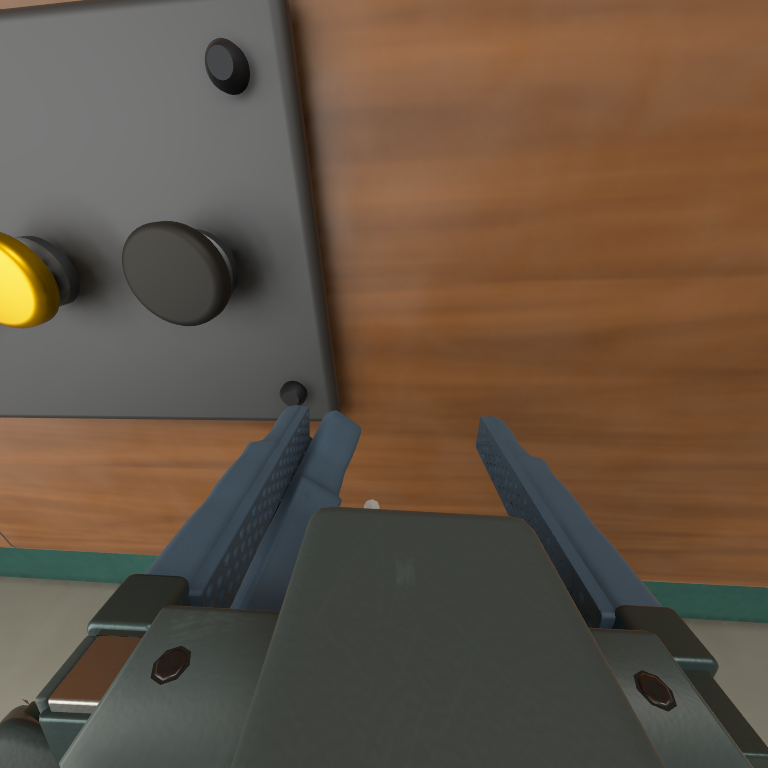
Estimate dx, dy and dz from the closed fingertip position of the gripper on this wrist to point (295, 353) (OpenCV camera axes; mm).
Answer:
(-56, -38, 31)

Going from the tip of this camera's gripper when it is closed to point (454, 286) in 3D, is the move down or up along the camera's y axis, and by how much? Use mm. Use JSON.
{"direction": "up", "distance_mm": 74}

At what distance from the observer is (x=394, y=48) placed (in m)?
0.141

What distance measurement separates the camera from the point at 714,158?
150mm

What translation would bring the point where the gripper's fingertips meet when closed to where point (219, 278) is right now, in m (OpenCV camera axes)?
(-0.078, -0.068, -0.015)

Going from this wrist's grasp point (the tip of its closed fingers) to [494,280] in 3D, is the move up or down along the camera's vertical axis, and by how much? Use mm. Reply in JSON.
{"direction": "up", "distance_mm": 76}

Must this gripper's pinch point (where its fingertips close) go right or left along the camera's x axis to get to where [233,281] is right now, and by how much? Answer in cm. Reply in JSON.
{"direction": "left", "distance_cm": 8.1}

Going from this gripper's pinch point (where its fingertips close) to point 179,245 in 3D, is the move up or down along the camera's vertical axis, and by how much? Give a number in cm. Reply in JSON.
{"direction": "up", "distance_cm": 7.9}

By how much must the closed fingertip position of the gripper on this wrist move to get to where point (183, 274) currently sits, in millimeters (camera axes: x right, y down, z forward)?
(-93, -69, -16)

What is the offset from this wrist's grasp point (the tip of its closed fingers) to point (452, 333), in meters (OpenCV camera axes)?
(0.035, -0.050, 0.033)

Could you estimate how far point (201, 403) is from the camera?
221 millimetres

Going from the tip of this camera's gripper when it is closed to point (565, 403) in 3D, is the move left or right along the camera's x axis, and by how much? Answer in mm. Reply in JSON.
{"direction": "right", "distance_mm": 109}

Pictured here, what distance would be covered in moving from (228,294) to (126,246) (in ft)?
0.142

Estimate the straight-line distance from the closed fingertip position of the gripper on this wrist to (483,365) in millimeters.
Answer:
76

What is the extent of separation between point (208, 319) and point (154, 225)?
0.042 meters

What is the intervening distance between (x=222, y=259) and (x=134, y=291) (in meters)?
0.044

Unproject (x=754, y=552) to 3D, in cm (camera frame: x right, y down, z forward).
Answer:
(28.8, 13.1, 26.8)

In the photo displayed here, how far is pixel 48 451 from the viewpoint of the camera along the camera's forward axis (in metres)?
0.277

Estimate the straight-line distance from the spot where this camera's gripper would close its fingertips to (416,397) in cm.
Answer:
6.0

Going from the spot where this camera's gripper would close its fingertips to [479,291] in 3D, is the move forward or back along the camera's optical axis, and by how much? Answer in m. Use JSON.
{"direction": "forward", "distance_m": 0.020}
